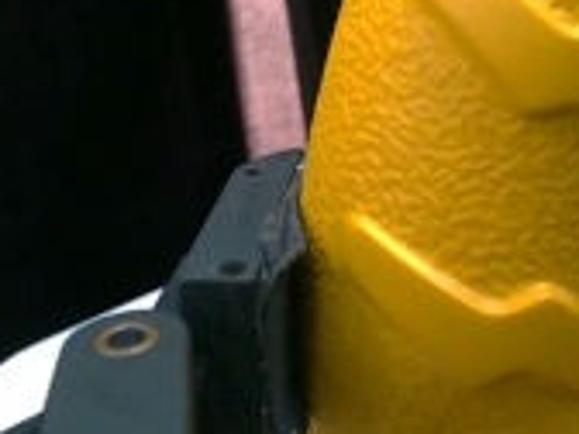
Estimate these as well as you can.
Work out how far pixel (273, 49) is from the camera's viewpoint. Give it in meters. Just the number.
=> 1.59
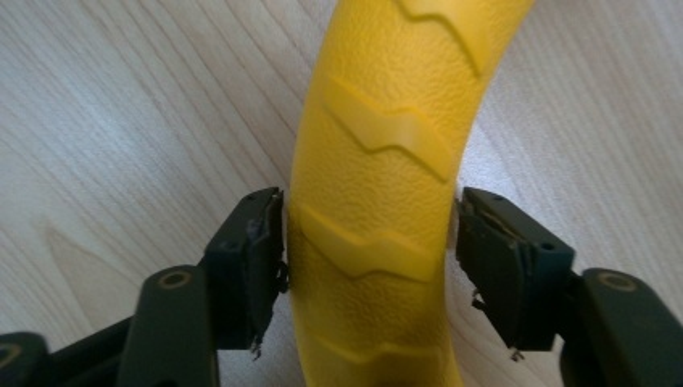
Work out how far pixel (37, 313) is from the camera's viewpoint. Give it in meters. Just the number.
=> 0.12
